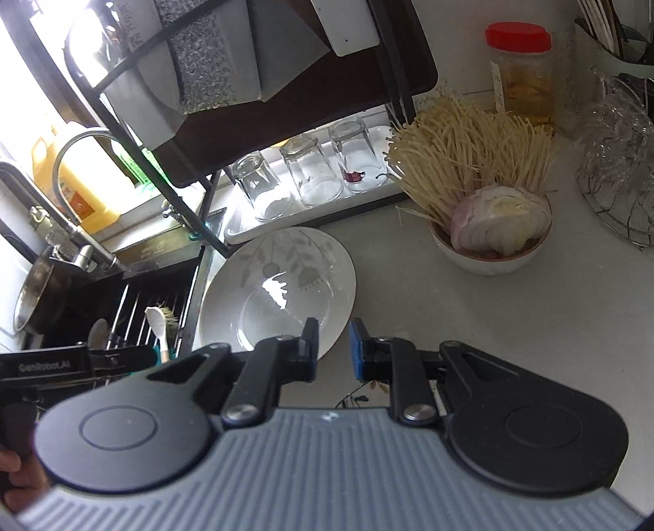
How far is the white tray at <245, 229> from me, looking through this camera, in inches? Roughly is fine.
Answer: That's 16in.
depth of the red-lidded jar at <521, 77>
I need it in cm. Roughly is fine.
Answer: Estimated at 28cm.
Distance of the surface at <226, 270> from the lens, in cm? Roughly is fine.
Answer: 35cm.
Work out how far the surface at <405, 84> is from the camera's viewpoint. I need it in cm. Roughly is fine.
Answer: It's roughly 25cm from the lens.
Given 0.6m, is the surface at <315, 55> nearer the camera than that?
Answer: Yes
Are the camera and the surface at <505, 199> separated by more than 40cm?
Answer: No
